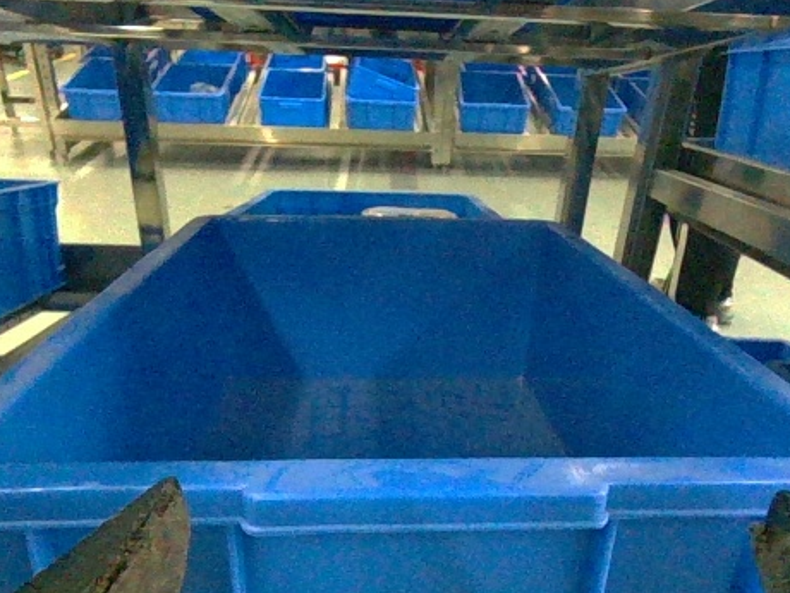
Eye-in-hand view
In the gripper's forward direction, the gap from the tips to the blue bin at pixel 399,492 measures 9 centimeters.
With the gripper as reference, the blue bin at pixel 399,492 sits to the left.
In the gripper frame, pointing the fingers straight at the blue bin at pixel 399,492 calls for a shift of 1 centimeter left and 8 centimeters down.
